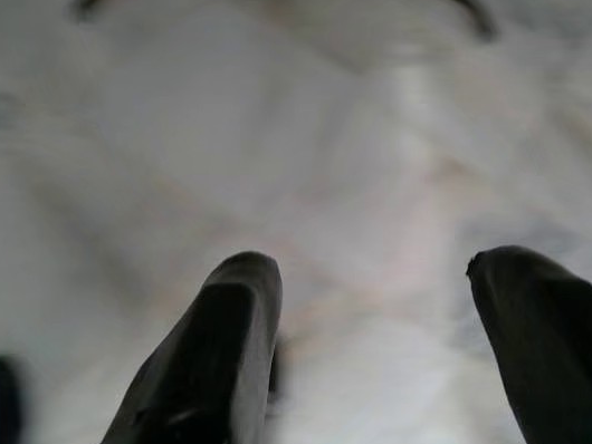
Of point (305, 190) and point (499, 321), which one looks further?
point (305, 190)

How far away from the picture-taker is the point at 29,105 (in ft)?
2.502

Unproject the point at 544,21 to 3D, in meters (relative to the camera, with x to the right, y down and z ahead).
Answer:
(0.432, -0.348, 0.765)

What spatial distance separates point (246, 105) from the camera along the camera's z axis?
0.748 meters

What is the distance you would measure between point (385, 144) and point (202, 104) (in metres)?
0.309

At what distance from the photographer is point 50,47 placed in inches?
30.44

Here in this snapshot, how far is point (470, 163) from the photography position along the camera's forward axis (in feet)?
2.383

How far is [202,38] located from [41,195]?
1.210 feet

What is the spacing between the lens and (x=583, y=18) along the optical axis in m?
0.772

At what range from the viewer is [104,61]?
0.769m

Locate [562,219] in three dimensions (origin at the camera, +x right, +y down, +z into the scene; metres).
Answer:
(0.439, -0.005, 0.724)

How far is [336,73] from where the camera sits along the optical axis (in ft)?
2.446

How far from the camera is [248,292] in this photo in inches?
2.92

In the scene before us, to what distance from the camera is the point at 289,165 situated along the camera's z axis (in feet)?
2.392

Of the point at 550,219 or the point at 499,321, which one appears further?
the point at 550,219

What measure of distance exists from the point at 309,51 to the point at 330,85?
6.8 centimetres

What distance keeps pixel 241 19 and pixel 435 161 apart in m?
0.401

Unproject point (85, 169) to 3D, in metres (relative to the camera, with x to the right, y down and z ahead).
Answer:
(-0.344, -0.087, 0.749)

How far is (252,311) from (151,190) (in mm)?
712

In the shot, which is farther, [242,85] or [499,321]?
[242,85]

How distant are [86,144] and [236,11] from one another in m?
0.334
